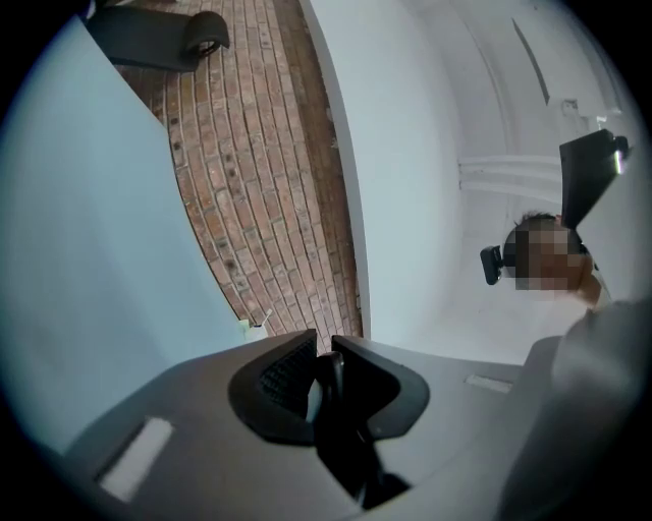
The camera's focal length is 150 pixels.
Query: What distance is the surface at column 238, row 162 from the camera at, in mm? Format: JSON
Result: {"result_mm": 484}
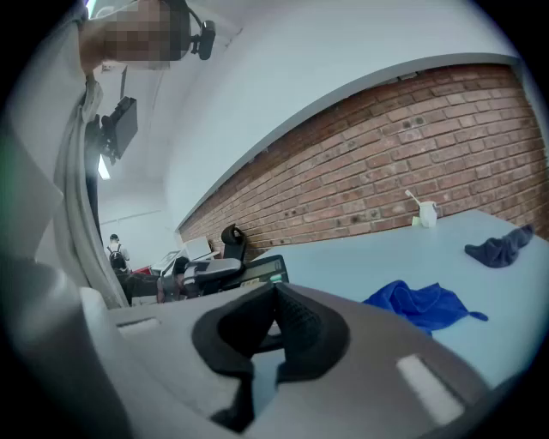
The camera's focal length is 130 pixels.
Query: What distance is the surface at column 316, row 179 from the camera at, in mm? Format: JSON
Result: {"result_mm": 695}
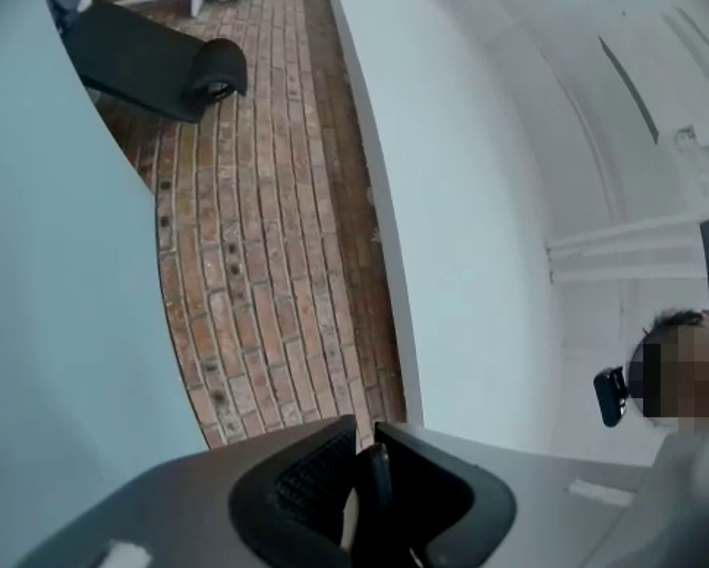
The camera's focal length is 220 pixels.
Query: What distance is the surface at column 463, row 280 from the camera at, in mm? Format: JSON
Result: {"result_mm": 782}
